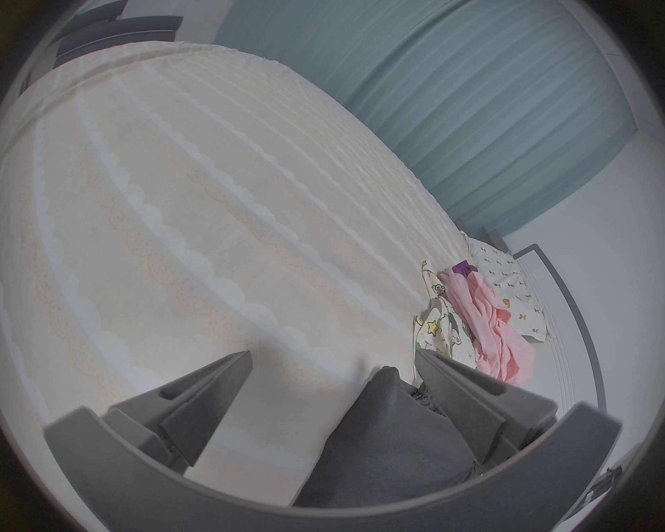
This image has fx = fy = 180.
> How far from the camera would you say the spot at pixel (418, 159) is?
44 inches.
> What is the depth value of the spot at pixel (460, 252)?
27 inches.
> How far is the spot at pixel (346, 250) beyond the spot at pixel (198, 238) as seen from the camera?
4 inches.
